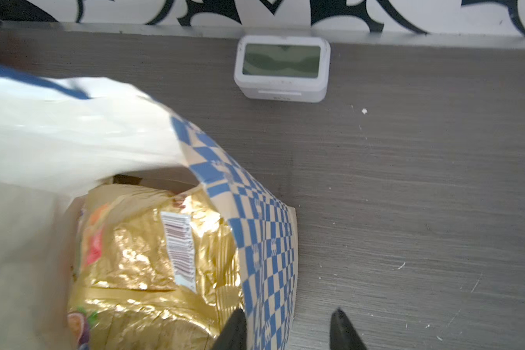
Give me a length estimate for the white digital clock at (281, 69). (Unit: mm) 131 millimeters
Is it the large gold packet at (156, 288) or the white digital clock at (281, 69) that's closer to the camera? The large gold packet
